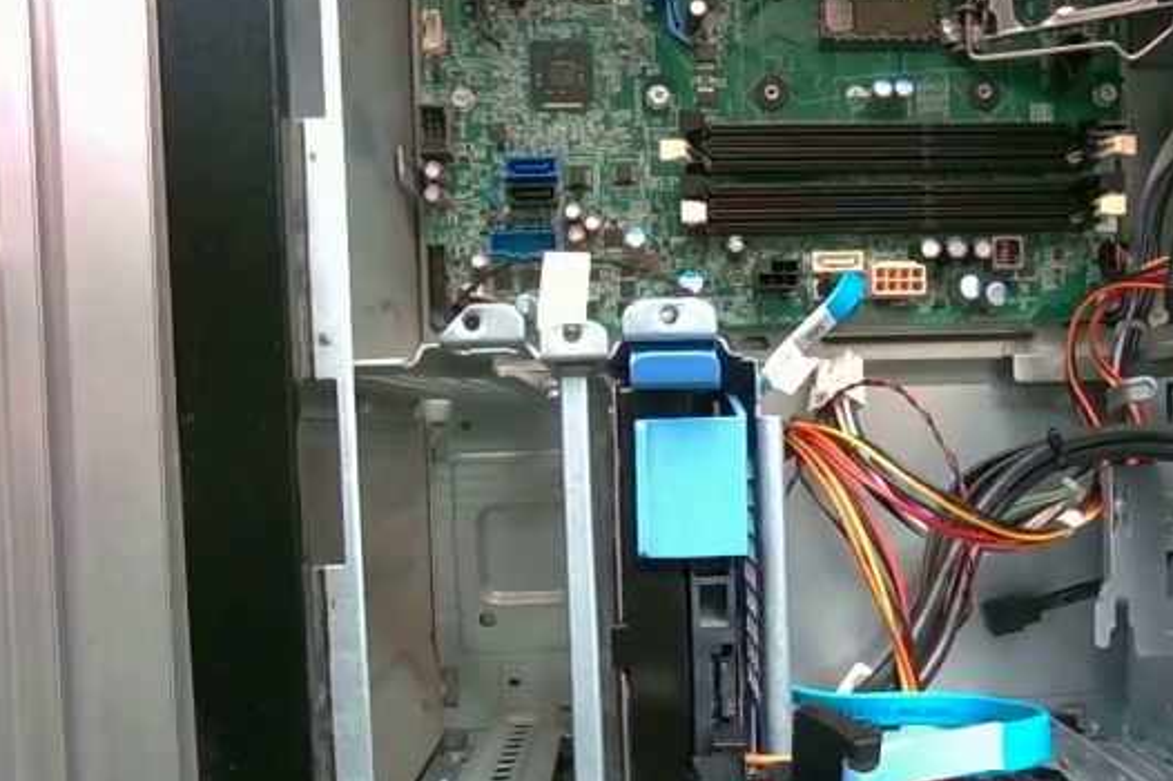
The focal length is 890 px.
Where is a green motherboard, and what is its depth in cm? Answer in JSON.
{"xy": [583, 36], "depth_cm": 29.8}
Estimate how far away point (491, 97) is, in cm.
29.7
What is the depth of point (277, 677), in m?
0.15
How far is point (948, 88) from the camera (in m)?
0.31
